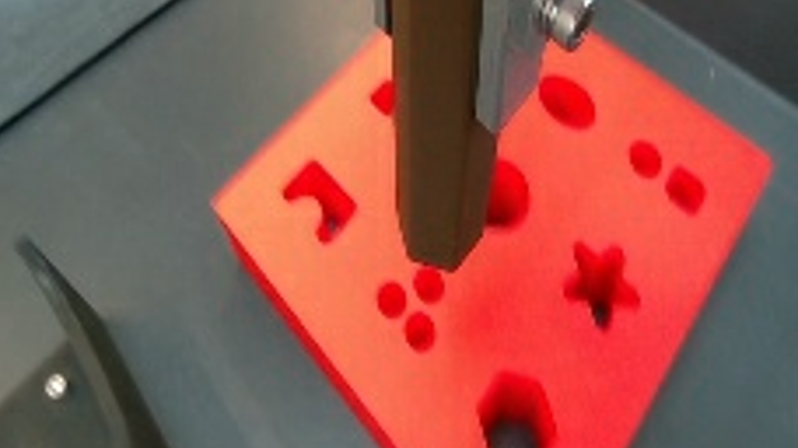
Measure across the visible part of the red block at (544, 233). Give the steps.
Physical span ≈ 23.1 cm
Opposite edges: (362, 416), (681, 96)
Span in the image = √((681 − 362)² + (416 − 96)²) = 452 px
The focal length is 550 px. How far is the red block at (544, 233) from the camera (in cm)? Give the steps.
Depth = focal length × physical span ÷ span in the image = 550 × 23.1 ÷ 452 = 28.1 cm
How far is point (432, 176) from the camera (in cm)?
16.1
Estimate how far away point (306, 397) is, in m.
0.31
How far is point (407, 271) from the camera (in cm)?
28.6
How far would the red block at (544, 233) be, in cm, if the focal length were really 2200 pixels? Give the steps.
Depth = focal length × physical span ÷ span in the image = 2200 × 23.1 ÷ 452 = 112.4 cm
